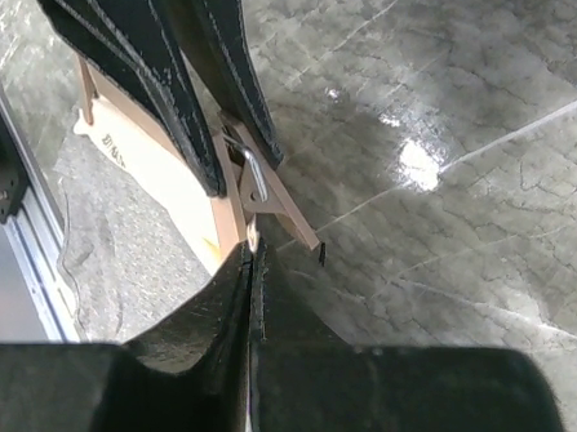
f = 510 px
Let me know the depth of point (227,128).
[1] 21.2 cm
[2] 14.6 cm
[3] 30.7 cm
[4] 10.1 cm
2
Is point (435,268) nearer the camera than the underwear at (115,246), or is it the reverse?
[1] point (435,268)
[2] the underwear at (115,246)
1
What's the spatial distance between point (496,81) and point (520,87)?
0.9 cm.
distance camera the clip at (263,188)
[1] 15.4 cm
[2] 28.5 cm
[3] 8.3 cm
1
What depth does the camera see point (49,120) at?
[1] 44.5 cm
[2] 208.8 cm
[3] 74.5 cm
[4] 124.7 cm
1
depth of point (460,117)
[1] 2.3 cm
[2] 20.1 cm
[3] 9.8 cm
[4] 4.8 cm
2
